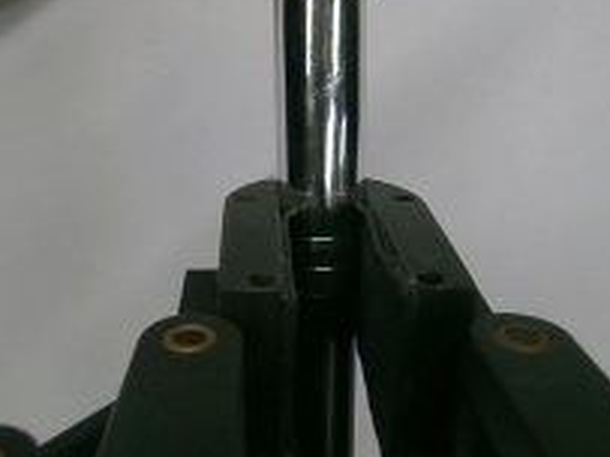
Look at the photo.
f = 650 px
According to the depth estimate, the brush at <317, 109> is 81 mm from the camera.
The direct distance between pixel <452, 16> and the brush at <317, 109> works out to 142 mm.
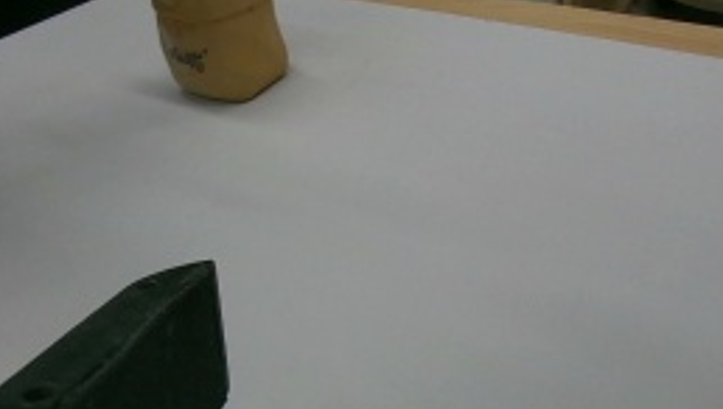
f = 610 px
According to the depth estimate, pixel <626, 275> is 252 mm from the camera.
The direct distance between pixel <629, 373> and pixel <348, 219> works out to 158 mm.
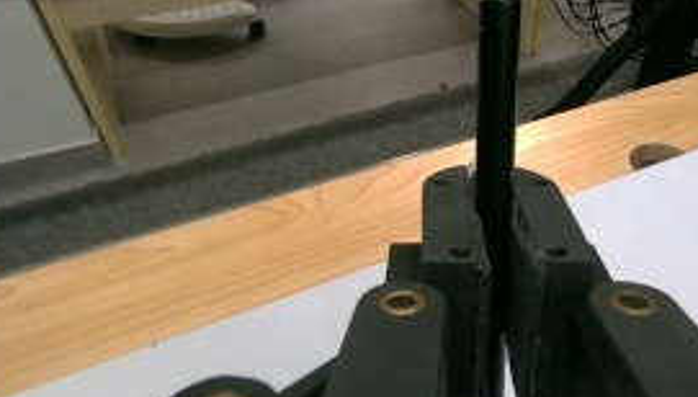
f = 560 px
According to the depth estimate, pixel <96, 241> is 1224 mm from the camera.
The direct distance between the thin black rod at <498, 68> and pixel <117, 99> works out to 1662 mm.
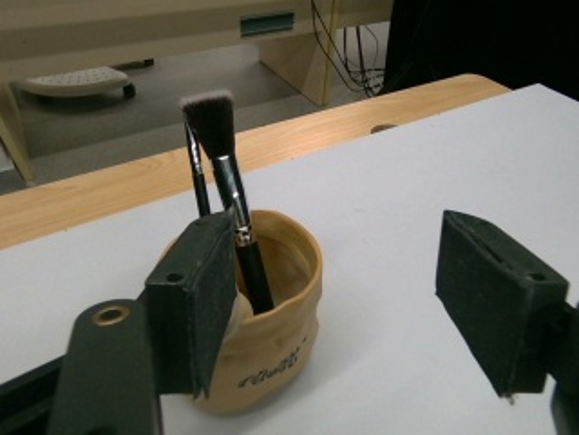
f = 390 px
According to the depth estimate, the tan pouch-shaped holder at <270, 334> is 169 mm from the camera.
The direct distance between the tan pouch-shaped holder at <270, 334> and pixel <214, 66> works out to 2054 mm.
